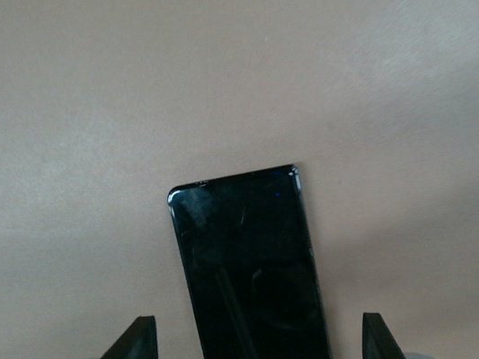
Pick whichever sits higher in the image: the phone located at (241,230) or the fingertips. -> The phone located at (241,230) is higher in the image.
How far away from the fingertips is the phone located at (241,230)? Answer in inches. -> I estimate 1.9 inches.
